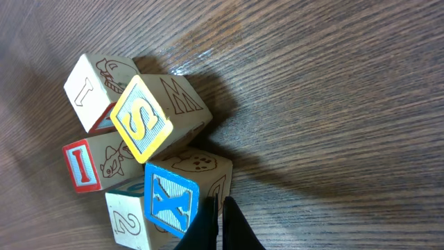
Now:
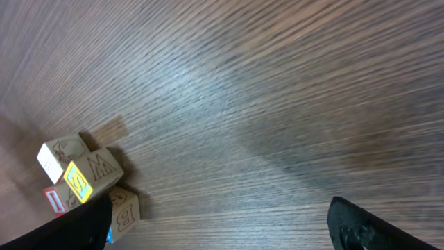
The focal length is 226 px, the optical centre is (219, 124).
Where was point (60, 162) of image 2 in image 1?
[106, 87]
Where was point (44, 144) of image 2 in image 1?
[84, 56]
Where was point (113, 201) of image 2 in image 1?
[196, 164]
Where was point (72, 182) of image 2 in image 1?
[126, 123]
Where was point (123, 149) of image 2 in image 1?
[220, 74]
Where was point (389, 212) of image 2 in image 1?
out of view
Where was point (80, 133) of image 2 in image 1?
[135, 59]
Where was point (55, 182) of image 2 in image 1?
[87, 131]
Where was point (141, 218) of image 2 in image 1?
hidden
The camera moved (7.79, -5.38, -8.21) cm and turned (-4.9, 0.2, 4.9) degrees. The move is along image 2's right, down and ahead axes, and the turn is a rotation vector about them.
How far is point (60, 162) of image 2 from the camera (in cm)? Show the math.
In image 1: (106, 87)
Lens distortion: small
Corrected for the turn = (106, 87) rotated by (4.9, -0.2, -4.9) degrees = (100, 77)
Shift in y = 77 - 162 = -85 px
Pixels from centre = 77 - 124 = -47 px
Depth = (focal length * move down - pixels from centre * move ahead) / shift = (226 * (-5.38) - (-47) * (-8.21)) / (-85) = (-1215.88 - 385.87) / (-85) = -1601.75 / (-85) = 18.8 cm
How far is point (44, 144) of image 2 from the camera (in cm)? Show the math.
In image 1: (84, 56)
Lens distortion: small
Corrected for the turn = (84, 56) rotated by (4.9, -0.2, -4.9) degrees = (73, 47)
Shift in y = 47 - 144 = -97 px
Pixels from centre = 47 - 124 = -77 px
Depth = (focal length * move down - pixels from centre * move ahead) / shift = (226 * (-5.38) - (-77) * (-8.21)) / (-97) = (-1215.88 - 632.17) / (-97) = -1848.05 / (-97) = 19.1 cm
